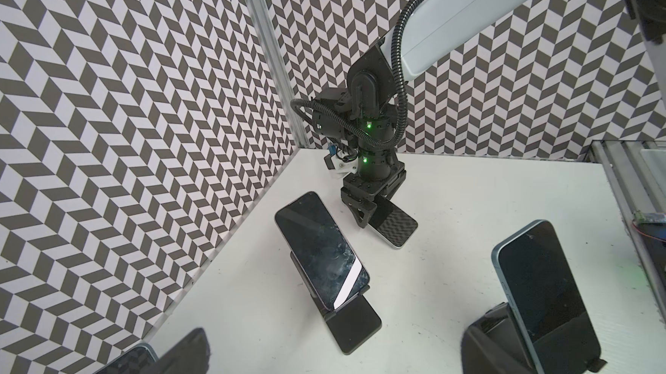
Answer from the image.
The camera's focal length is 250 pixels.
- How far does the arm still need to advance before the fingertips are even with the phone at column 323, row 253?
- 207 mm
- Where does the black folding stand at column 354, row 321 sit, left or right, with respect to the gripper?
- right
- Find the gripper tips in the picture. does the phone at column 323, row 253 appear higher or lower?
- higher
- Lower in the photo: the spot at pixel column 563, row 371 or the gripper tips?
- the spot at pixel column 563, row 371
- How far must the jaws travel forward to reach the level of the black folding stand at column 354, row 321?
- 195 mm
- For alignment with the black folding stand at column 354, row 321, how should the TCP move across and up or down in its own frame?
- right 46 mm and down 251 mm
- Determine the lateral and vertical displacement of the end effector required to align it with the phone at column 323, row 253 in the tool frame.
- right 1 mm and down 141 mm
